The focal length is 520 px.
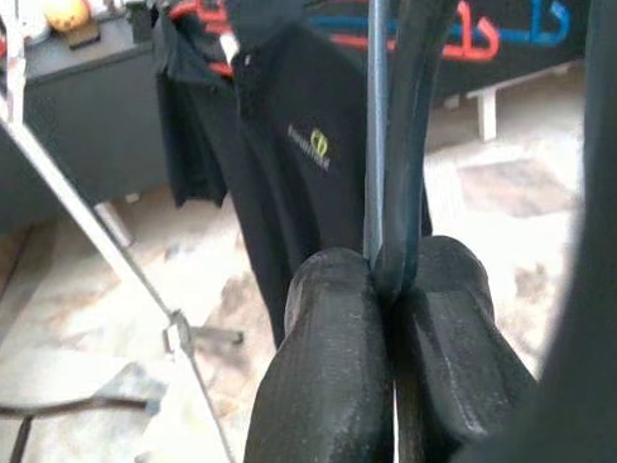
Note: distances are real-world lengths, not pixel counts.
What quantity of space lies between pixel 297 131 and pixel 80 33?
96.4 centimetres

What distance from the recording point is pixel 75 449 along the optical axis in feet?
3.398

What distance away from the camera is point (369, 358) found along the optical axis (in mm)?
65

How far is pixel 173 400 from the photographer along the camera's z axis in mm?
1062

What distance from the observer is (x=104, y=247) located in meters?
0.653

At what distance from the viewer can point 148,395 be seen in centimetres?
109.3

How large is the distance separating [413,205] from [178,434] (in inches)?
41.03

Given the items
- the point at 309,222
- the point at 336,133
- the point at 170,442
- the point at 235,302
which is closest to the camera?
the point at 336,133

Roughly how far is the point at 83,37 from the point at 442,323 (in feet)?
4.530

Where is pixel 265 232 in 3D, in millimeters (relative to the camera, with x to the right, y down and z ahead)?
(-60, 0, 724)

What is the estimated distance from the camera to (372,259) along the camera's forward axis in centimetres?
8.3

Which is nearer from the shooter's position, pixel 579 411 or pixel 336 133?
pixel 579 411

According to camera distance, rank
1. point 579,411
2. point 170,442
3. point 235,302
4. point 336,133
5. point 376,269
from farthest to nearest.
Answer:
point 235,302, point 170,442, point 336,133, point 376,269, point 579,411

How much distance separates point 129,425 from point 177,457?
14.4cm

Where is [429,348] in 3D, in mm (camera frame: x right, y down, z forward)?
(16, 16, 66)

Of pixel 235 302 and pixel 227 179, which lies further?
pixel 235 302

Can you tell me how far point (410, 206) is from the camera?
0.249 ft

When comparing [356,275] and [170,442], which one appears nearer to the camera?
[356,275]

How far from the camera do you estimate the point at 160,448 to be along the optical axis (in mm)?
987

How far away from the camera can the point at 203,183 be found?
0.812m

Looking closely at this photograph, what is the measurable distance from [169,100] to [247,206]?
0.565 ft

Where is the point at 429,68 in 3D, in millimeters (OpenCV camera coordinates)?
(17, -23, 69)
